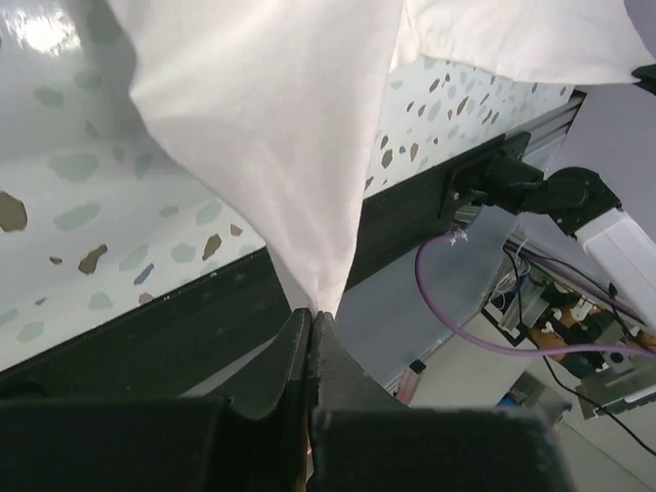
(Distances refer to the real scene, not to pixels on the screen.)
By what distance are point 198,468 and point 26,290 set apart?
0.219 meters

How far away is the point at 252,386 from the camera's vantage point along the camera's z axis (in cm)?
7.7

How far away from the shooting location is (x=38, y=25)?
0.146 meters

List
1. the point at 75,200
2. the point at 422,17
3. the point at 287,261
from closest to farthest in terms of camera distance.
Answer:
the point at 287,261, the point at 75,200, the point at 422,17

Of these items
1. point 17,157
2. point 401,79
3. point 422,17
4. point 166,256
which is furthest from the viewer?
point 401,79

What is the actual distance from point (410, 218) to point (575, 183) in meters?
0.181

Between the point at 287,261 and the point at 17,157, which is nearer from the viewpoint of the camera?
the point at 287,261

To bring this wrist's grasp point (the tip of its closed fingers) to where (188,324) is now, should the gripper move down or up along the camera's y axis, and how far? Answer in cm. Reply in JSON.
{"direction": "down", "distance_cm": 3.0}

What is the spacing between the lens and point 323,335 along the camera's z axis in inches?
4.33

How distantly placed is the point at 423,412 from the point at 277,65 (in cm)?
20.0

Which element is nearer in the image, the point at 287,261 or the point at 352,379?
the point at 352,379

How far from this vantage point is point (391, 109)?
323 mm

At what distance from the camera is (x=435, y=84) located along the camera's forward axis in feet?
1.140

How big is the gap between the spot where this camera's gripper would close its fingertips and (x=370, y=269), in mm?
304

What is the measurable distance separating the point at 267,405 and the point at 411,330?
669mm

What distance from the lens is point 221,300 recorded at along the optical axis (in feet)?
0.990

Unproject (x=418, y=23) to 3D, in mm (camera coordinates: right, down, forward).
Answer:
(61, -165, 289)

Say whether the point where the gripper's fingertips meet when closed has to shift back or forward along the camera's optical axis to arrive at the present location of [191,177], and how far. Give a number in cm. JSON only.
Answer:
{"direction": "forward", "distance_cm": 8.0}

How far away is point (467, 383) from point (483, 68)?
2.541m

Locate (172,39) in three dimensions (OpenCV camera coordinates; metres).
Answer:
(-0.071, -0.092, 0.173)

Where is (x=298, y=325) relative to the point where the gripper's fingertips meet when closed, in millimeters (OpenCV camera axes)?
(-3, -2, -28)

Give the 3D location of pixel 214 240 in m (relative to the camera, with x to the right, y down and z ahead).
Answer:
(-0.081, -0.006, 0.268)

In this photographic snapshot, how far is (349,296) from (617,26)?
42.4 centimetres

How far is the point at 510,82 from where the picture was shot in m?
0.451

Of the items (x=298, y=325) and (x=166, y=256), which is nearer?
(x=298, y=325)

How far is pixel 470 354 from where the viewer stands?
2.655m

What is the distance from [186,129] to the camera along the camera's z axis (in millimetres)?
180
